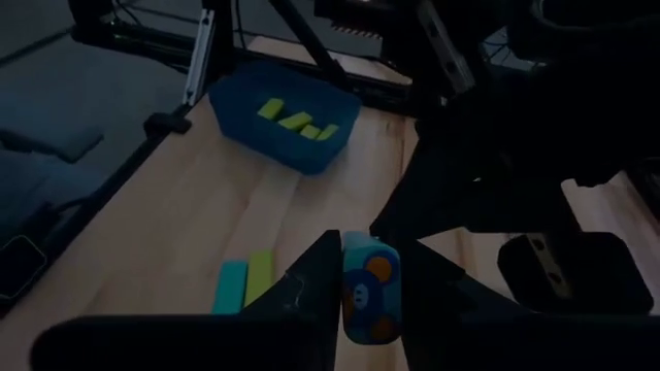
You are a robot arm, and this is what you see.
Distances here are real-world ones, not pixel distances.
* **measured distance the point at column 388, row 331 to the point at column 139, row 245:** 34.4 centimetres.
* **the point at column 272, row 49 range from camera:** 66.4 centimetres.
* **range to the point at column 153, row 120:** 47.1 centimetres.
